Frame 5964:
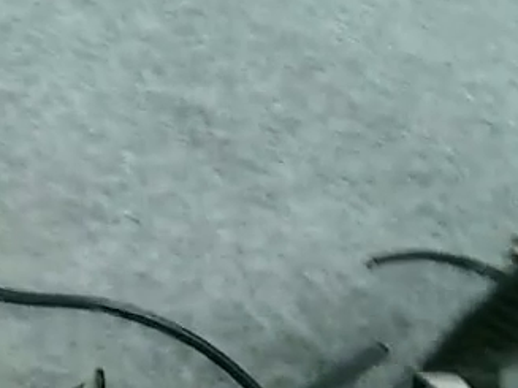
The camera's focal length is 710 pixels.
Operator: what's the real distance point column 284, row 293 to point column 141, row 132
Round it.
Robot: 10 cm.
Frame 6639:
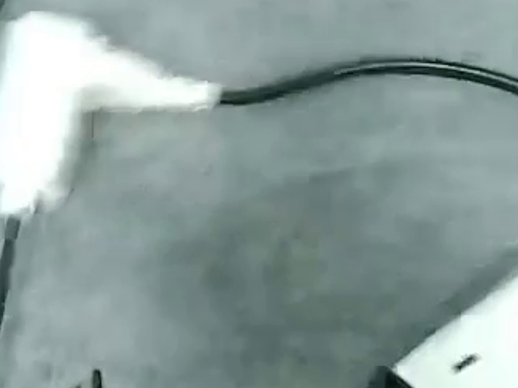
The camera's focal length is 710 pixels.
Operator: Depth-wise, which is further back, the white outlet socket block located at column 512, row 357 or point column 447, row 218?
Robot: Point column 447, row 218.
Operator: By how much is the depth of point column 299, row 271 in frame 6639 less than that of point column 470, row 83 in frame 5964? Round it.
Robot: 26 cm.
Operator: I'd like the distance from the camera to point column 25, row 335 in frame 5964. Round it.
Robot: 23 cm.
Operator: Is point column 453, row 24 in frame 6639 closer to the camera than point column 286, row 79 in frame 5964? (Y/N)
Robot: Y.
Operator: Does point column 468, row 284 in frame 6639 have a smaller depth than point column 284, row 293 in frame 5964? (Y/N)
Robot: Y.
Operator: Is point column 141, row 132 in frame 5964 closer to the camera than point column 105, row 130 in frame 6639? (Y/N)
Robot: N.
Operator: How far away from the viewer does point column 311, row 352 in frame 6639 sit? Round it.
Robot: 20 cm.
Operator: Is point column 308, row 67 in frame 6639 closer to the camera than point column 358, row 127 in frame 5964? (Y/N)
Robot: Y.
